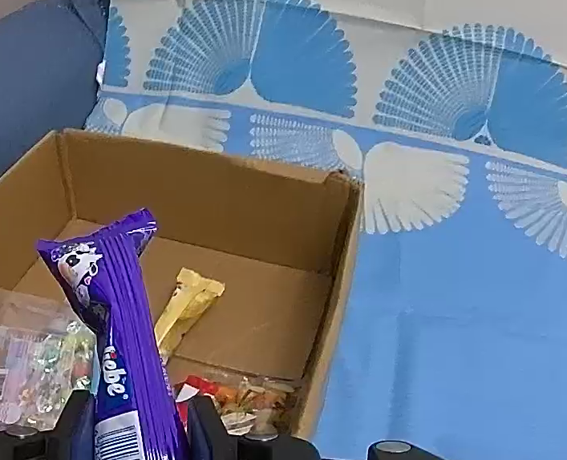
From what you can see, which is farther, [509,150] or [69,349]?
[509,150]

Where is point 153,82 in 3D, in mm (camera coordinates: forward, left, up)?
(757, 164, 195)

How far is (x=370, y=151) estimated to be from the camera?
734mm

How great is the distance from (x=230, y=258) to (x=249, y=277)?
0.102 feet

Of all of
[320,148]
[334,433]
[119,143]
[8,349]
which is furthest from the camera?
[320,148]

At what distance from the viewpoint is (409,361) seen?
1.658 ft

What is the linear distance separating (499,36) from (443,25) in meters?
0.075

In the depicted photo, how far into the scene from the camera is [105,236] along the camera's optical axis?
0.162 m

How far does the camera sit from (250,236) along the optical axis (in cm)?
54.3

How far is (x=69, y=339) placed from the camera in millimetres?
428

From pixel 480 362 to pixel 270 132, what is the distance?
0.379 m

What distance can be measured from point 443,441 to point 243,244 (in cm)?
24.9

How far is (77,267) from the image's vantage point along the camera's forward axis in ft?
0.501

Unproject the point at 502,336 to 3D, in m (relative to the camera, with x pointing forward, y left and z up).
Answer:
(0.535, -0.210, -0.095)

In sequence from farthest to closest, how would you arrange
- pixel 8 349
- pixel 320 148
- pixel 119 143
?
pixel 320 148 > pixel 119 143 > pixel 8 349

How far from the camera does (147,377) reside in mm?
130

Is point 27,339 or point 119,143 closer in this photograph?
point 27,339

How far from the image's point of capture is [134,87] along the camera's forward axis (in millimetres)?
760

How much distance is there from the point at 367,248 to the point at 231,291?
0.176m

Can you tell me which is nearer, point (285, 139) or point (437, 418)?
point (437, 418)

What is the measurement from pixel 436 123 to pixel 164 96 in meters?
0.348

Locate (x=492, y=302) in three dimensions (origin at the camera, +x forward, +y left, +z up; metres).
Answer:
(0.569, -0.210, -0.067)

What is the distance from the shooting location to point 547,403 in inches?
18.66
